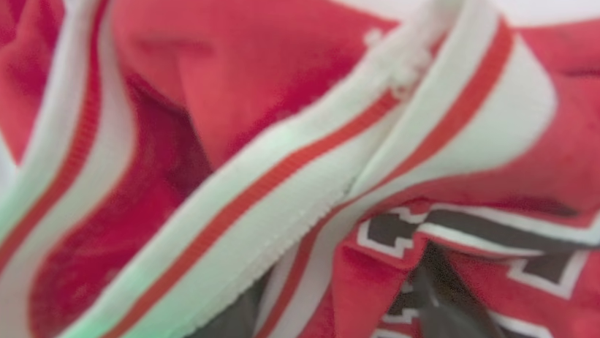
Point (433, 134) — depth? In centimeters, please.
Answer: 5.8 centimeters
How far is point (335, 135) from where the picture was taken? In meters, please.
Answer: 0.062 meters
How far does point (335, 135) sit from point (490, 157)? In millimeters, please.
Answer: 27 millimeters
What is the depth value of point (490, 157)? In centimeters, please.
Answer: 5.9 centimeters
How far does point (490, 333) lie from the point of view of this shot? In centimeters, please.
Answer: 6.6 centimeters
